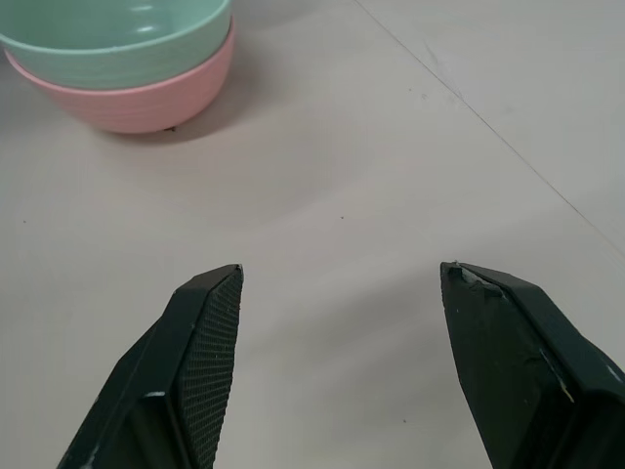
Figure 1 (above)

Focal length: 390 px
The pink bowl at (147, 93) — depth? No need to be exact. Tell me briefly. Its depth is about 21 cm.
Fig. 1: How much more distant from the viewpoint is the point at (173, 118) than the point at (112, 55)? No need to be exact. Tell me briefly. Close to 5 cm.
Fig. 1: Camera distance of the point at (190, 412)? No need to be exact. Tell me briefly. Approximately 6 cm.
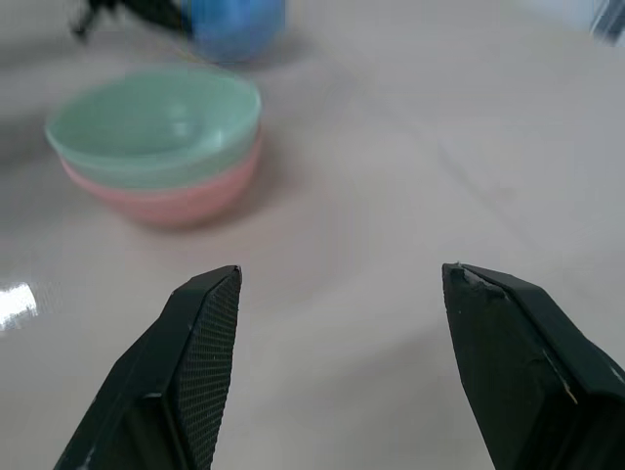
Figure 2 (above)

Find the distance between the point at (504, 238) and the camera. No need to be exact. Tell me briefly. Roughly 30 cm from the viewpoint.
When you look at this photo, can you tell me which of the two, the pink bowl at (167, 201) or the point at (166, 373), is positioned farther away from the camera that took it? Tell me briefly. The pink bowl at (167, 201), by depth.
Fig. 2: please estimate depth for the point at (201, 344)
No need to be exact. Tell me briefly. The point at (201, 344) sits about 7 cm away.
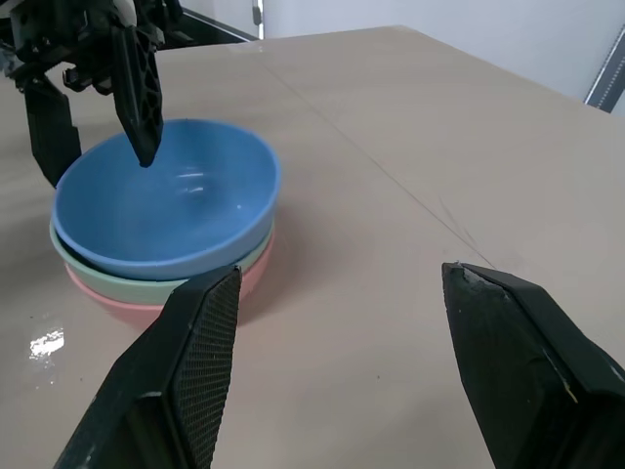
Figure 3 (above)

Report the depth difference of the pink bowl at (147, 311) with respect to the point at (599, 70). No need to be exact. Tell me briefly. Depth difference is -55 cm.
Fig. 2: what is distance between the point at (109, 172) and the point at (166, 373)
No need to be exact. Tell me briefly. It comes to 20 cm.
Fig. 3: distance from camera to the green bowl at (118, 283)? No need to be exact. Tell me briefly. It's 19 cm away.
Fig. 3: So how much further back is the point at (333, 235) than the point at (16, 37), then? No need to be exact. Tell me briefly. 15 cm farther.
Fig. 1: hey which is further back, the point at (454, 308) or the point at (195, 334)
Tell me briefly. The point at (454, 308).
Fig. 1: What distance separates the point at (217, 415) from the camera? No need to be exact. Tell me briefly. Close to 8 cm.
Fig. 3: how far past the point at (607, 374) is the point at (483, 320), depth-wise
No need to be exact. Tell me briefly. By about 2 cm.
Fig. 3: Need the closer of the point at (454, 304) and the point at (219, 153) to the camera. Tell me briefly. I'd say the point at (454, 304).
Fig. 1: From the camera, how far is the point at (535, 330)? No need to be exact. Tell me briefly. It's 6 cm away.
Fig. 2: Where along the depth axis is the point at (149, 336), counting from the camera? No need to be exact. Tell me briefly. 7 cm, roughly.
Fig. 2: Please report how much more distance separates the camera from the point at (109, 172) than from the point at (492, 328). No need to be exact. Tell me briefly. It's 15 cm farther away.
